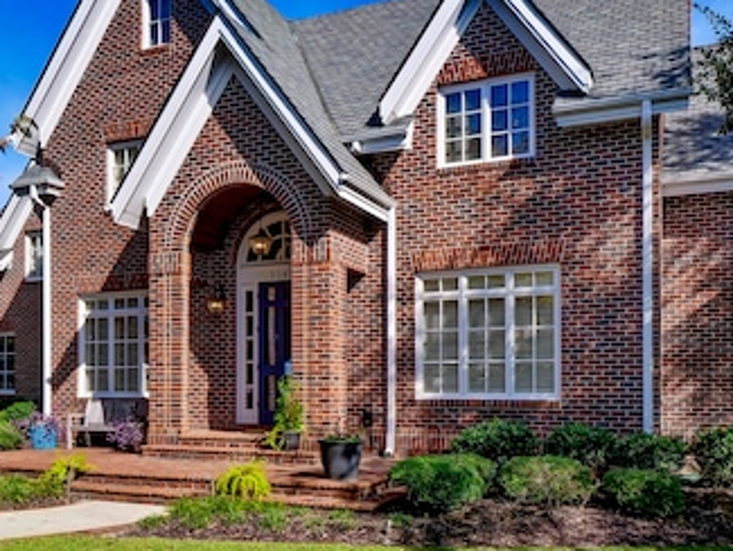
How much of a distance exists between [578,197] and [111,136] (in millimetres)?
9425

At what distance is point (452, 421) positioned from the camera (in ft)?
40.7

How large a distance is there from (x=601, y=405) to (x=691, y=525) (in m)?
3.16

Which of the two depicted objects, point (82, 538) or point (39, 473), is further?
point (39, 473)

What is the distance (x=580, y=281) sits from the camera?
11958 mm

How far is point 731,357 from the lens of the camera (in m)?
12.7

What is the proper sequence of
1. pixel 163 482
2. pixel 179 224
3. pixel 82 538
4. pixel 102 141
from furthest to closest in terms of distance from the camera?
pixel 102 141 > pixel 179 224 > pixel 163 482 > pixel 82 538

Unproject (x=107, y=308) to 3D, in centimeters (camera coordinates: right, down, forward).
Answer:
(-543, 68, 1530)

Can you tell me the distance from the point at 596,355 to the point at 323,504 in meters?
5.01

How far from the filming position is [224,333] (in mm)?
13947

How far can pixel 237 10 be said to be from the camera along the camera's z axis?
14.3 meters

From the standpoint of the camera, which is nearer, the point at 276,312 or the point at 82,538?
the point at 82,538

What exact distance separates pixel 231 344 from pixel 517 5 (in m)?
7.77

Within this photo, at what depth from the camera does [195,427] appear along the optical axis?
535 inches

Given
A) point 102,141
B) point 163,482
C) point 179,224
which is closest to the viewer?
point 163,482

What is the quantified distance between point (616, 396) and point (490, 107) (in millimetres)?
5191

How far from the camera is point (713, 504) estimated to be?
945 cm

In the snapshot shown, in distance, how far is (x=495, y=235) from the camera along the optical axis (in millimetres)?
12447

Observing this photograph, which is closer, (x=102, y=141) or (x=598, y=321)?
(x=598, y=321)

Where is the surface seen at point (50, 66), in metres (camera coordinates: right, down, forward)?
(-6.78, -4.48, 15.69)

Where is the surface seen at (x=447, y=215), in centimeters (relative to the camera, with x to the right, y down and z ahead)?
(138, -103, 1277)

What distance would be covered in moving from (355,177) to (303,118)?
126 centimetres

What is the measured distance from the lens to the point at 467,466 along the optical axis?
9.31 meters
